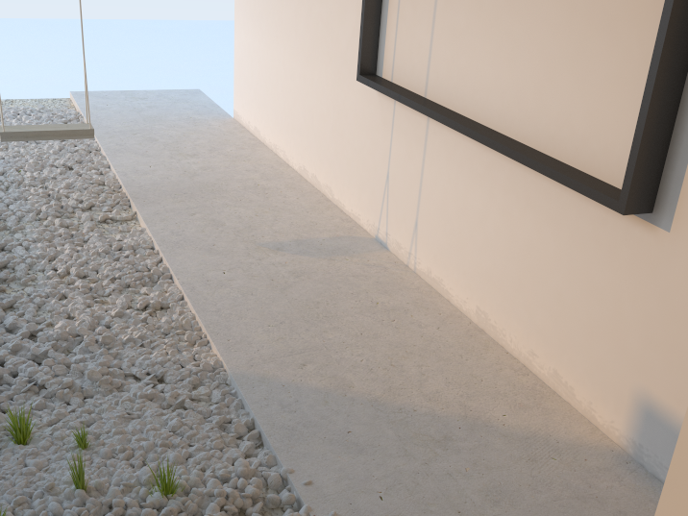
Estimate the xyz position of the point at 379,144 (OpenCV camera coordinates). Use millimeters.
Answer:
(170, -548, 4219)

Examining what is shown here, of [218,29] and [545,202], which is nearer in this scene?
[545,202]

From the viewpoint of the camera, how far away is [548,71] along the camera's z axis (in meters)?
2.92

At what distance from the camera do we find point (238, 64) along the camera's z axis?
6.29m

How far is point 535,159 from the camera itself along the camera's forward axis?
9.46 ft

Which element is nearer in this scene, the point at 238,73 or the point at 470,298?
the point at 470,298

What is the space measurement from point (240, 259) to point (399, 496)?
1821 mm

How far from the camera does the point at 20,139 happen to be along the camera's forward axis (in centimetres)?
435

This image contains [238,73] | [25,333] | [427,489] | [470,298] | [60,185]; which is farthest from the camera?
[238,73]

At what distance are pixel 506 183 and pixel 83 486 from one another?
6.10ft

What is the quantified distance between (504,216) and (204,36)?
494 inches

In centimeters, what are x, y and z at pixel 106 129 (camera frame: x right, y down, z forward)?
(-166, -89, 600)

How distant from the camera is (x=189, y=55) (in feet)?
42.8

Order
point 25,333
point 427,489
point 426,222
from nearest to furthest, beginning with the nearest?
point 427,489 < point 25,333 < point 426,222

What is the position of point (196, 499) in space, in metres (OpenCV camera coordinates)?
(-0.41, 0.67, 2.31)

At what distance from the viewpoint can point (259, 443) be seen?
8.75 feet

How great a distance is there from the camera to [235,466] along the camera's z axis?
8.10 ft

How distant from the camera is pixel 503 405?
2.92 metres

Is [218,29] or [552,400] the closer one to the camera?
[552,400]

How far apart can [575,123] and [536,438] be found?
40.3 inches

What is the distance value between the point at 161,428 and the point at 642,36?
186 centimetres

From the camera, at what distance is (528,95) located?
9.94 feet

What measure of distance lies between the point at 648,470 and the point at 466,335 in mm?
969
